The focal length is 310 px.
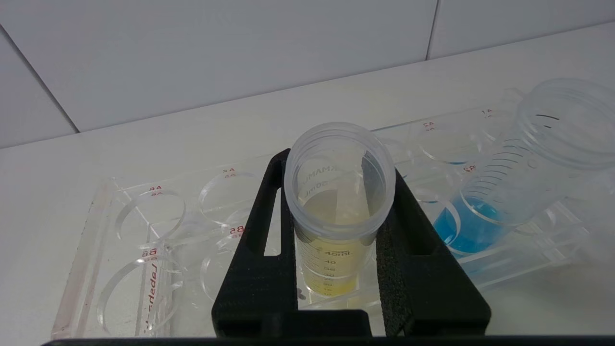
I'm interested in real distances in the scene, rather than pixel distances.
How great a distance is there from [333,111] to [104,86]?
0.224m

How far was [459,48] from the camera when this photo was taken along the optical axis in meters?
0.357

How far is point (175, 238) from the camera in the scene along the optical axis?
0.224 metres

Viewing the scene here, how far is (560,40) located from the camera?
1.240 feet

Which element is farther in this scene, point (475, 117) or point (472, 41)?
point (472, 41)

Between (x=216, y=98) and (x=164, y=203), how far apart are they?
5.43 inches

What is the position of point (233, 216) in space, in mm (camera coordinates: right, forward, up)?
(-53, 233, -34)

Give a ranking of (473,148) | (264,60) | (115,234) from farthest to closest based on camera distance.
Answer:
(264,60), (473,148), (115,234)

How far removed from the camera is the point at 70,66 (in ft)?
0.917

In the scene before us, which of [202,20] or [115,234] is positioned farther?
[202,20]

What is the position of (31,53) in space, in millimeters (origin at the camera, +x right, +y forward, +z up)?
(-236, 266, 101)

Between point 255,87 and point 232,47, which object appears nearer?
point 232,47

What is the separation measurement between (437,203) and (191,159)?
0.210m

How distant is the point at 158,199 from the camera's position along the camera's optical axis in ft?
0.821

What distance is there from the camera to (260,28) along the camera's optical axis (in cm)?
29.5

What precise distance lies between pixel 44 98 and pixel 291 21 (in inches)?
9.74

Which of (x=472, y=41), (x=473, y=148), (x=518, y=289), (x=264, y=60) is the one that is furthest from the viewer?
(x=472, y=41)

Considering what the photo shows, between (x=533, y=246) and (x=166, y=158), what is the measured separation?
0.957 feet

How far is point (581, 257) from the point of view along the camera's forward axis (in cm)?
18.8

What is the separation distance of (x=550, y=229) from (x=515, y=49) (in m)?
0.269

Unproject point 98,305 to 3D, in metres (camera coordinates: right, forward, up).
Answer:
(-0.129, 0.193, -0.085)

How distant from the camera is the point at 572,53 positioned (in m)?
0.352

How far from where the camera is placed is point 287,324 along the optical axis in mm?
61
